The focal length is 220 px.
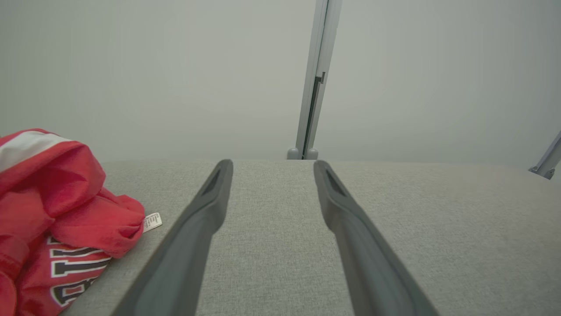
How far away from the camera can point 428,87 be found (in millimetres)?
686

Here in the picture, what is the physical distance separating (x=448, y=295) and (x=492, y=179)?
379mm

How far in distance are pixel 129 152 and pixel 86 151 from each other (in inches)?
23.55

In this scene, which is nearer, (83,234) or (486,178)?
(83,234)

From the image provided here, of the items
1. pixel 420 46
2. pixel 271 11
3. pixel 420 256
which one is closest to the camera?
pixel 420 256

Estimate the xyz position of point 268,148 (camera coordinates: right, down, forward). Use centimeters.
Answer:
(-3.6, -1.3, 74.1)

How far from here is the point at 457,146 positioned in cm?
81.3

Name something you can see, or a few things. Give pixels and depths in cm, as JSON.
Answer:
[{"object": "garment", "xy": [57, 220], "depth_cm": 18.0}]

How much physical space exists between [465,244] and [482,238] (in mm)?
38

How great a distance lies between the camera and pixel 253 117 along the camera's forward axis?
68.3cm

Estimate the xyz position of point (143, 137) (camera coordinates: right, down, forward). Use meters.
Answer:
(-0.435, -0.046, 0.678)

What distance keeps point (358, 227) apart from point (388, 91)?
72.7 cm

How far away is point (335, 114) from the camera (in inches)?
27.84

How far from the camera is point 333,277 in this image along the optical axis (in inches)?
8.54

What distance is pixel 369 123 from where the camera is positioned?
2.407 feet

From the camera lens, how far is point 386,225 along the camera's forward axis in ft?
0.93

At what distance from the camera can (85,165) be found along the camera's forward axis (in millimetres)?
188

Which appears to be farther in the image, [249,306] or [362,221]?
[249,306]
